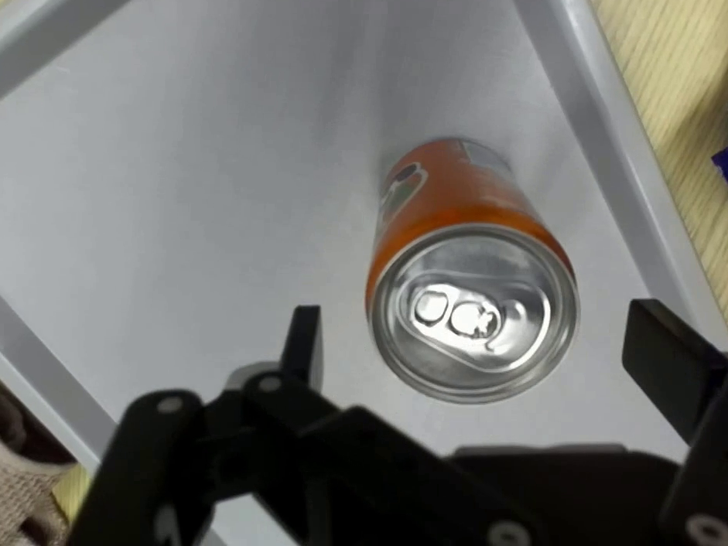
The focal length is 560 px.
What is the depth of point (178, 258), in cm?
25.9
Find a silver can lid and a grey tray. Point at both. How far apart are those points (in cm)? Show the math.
Silver can lid: pixel (474, 311), depth ~ 14.6 cm
Grey tray: pixel (131, 156), depth ~ 24.2 cm
Difference in the image plane ~ 14.2 cm
Depth difference = 24.2 - 14.6 = 9.6 cm
Straight-line distance = sqrt(difference in the image plane**2 + depth difference**2) = sqrt(14.2**2 + 9.6**2) = 17.1 cm
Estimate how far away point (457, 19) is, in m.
0.213
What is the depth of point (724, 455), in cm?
8.3
